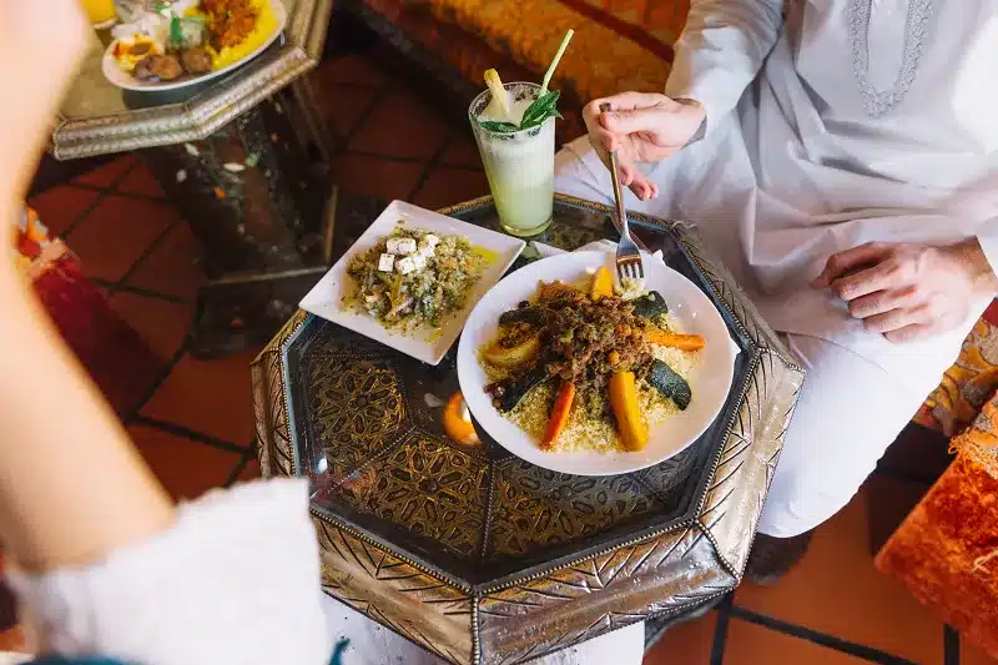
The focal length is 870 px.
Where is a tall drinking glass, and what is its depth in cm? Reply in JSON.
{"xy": [518, 164], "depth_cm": 89.3}
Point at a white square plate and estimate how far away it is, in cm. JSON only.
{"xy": [416, 341], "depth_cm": 83.5}
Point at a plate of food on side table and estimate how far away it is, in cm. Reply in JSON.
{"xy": [595, 363], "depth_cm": 75.0}
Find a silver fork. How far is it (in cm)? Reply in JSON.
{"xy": [626, 242], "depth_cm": 85.2}
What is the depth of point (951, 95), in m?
0.83
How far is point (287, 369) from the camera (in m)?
0.85
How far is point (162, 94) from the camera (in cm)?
113.0
